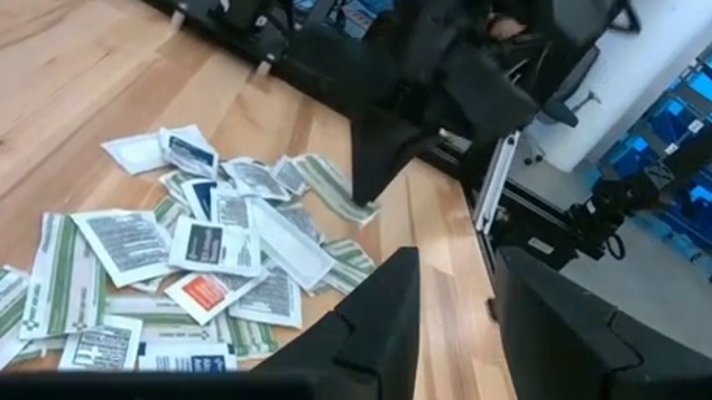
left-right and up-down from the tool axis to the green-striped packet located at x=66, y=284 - Left 19.2 cm; down 8.2 cm
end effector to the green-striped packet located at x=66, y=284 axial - 12.9 cm
